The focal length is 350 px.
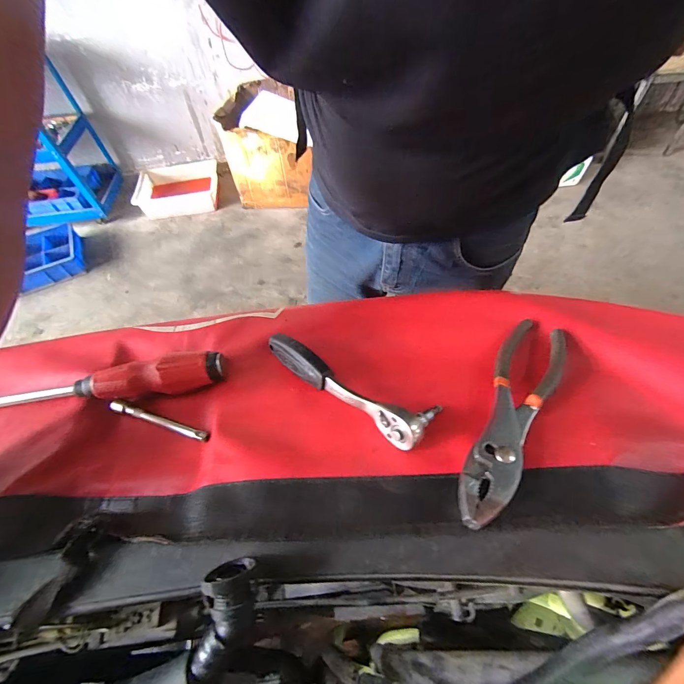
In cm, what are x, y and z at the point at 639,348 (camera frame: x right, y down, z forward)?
(27.2, 0.6, 31.8)

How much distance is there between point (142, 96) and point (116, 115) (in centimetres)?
21.5

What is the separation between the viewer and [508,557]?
0.198 m

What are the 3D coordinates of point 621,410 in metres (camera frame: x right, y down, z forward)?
(0.221, 0.054, 0.275)

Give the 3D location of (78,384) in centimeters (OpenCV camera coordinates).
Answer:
(-22.6, 3.7, 29.9)

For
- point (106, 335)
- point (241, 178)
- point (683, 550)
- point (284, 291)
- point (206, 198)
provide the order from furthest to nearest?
point (206, 198) → point (241, 178) → point (284, 291) → point (106, 335) → point (683, 550)

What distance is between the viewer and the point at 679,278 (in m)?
1.507

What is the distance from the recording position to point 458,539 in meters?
0.205

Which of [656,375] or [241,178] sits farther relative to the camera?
[241,178]

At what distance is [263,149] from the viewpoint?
65.27 inches

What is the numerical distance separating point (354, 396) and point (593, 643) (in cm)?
20.3

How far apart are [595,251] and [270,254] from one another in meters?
1.538

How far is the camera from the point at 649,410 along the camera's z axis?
0.277 metres

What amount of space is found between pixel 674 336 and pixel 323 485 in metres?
0.349

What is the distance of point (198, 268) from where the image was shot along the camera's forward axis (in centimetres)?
173.0

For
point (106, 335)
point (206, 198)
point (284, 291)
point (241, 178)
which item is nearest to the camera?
point (106, 335)

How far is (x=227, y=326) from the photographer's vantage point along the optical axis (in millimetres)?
347

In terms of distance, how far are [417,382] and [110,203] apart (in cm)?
240.0

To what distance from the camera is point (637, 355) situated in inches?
12.31

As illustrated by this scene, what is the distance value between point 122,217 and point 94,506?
7.383ft

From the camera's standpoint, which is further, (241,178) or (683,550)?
(241,178)

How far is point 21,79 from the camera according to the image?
198 millimetres

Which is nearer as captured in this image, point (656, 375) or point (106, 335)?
point (656, 375)
